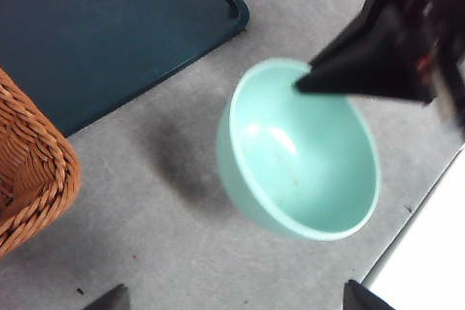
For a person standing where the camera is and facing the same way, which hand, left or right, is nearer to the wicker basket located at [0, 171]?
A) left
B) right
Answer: A
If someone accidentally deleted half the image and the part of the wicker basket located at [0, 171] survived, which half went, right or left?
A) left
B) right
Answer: B
